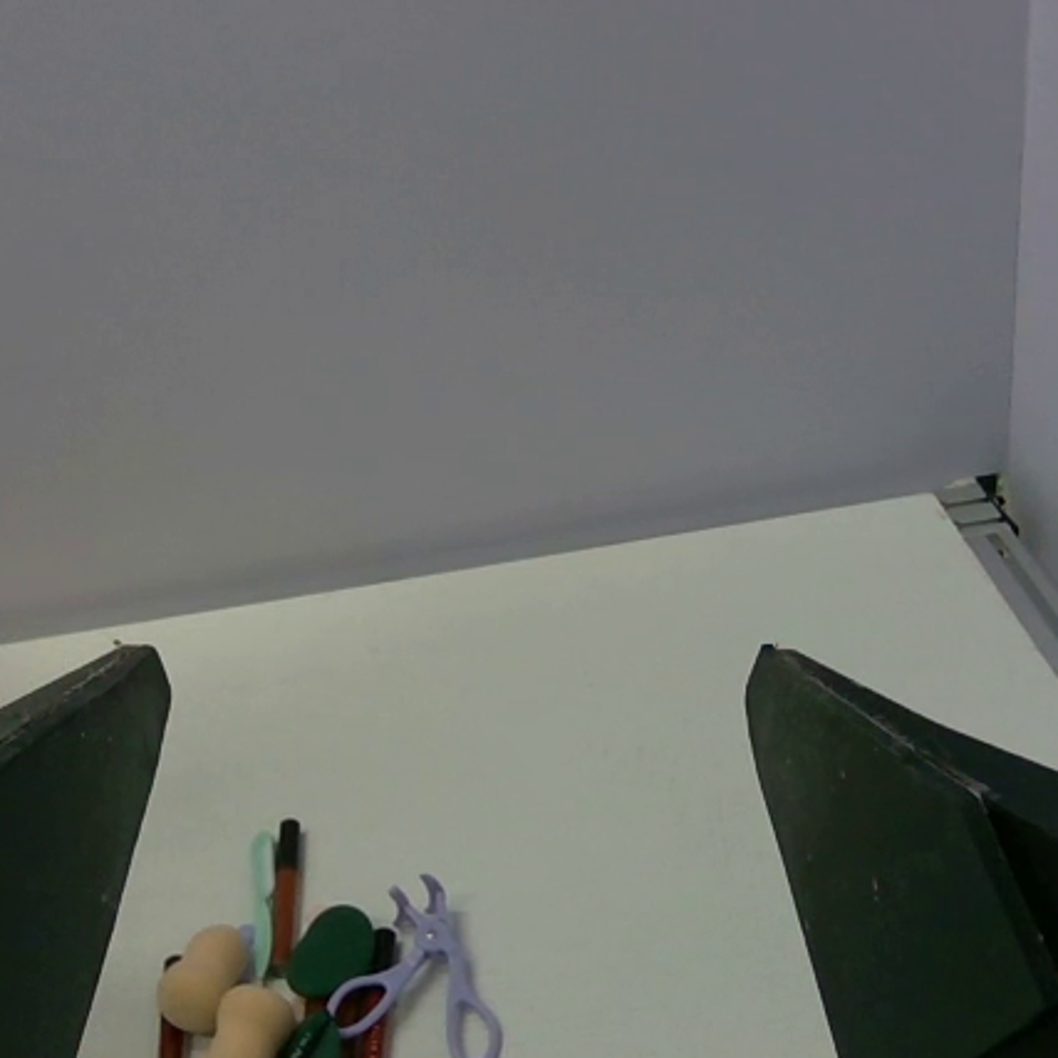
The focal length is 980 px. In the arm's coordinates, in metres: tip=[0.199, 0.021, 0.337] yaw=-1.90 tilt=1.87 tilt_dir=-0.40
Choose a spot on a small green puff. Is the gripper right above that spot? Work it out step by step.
Small green puff: at (335, 955)
Going straight down, the gripper lands: below the picture
Error right in the picture ≈ -0.147 m
Error up in the picture ≈ 0.195 m
Picture right, in the arm's axes = (cos(yaw), sin(yaw)) = (cos(-1.90), sin(-1.90)) = (-0.323, -0.946)
Picture up, in the arm's axes = (-sin(yaw), cos(yaw)) = (0.946, -0.323)
Move = error right × picture right + error up × picture up = -0.147 × (-0.323, -0.946) + 0.195 × (0.946, -0.323) = (0.232, 0.076) m
Goal = tip + move = (0.199, 0.021) + (0.232, 0.076) = (0.431, 0.097) m
Length of the move = √(0.232² + 0.076²) = 0.244 m
Lined up (within 0.02 m)? 0.244 ≥ 0.02, so no
